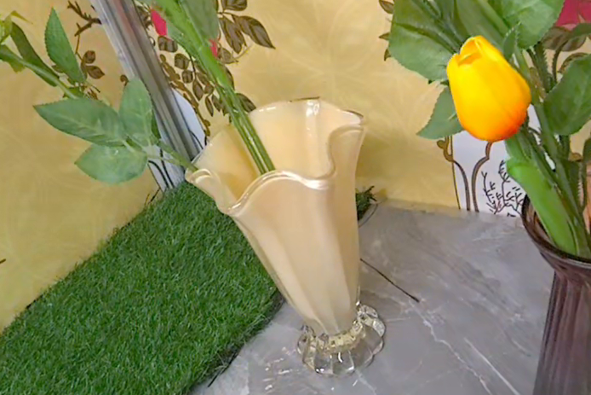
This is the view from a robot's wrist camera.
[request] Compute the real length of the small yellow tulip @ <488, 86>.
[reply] 4.3 cm or so.
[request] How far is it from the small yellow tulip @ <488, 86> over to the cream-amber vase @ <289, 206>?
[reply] Estimated: 20.1 cm.
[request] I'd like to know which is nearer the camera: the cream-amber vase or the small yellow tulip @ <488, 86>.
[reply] Pretty sure it's the small yellow tulip.
